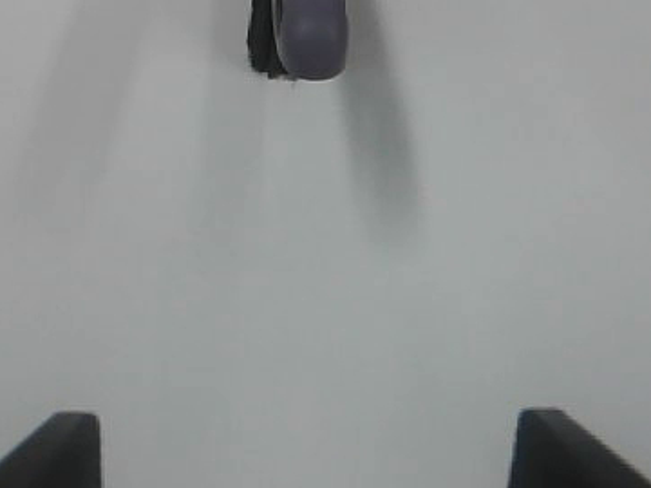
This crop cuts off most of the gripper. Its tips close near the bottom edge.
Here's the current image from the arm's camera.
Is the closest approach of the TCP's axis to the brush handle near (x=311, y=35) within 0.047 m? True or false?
True
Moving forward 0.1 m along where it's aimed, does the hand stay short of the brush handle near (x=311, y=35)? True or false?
True
